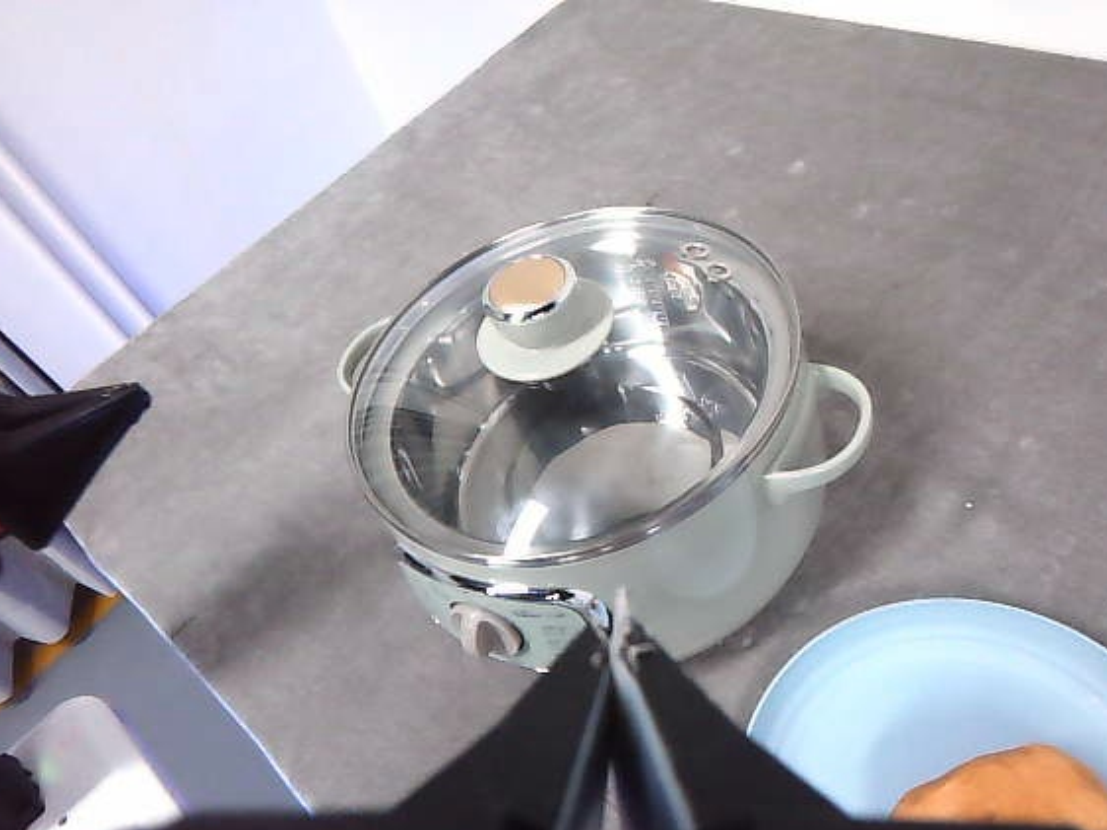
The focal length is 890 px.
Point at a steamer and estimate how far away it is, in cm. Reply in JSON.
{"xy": [737, 554], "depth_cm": 43.4}
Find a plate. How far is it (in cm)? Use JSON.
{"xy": [914, 691], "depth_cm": 44.3}
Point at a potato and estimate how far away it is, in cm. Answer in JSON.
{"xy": [1007, 791], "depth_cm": 35.9}
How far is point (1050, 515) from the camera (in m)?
0.484
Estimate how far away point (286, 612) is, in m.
0.582
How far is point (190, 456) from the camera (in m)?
0.699
